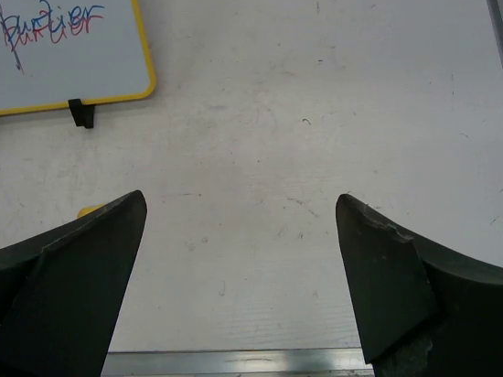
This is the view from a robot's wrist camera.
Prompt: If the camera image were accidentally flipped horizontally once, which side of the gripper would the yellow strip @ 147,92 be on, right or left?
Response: right

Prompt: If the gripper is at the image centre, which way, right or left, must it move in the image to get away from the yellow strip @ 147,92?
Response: right

